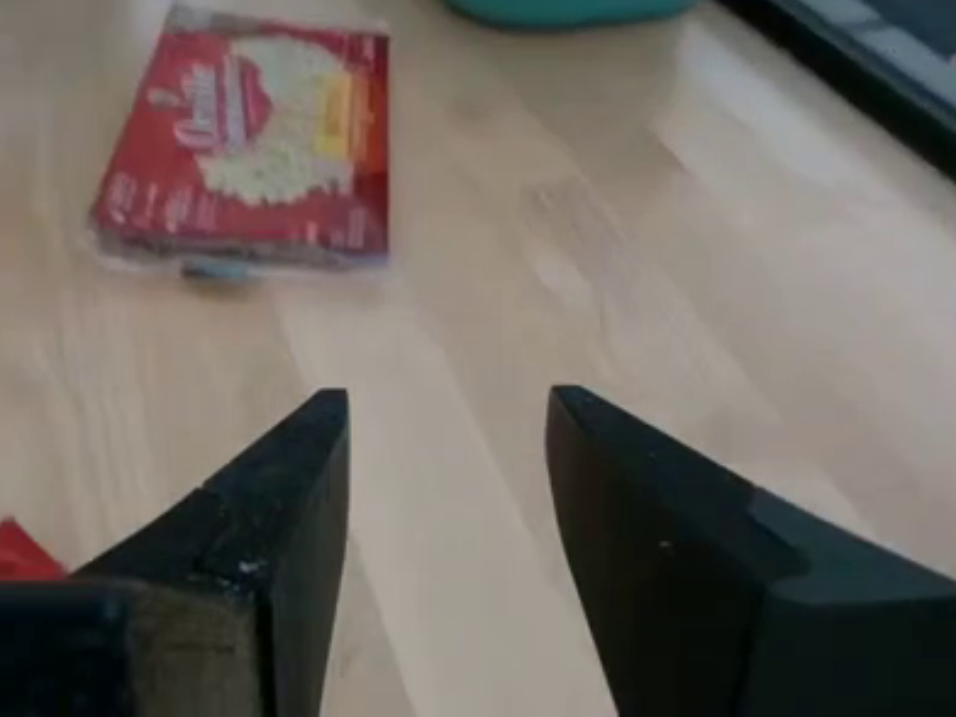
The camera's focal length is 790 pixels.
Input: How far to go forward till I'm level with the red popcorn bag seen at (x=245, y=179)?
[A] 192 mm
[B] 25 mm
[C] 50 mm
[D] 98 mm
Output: A
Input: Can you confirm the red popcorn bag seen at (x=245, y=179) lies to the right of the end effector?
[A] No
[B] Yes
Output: A
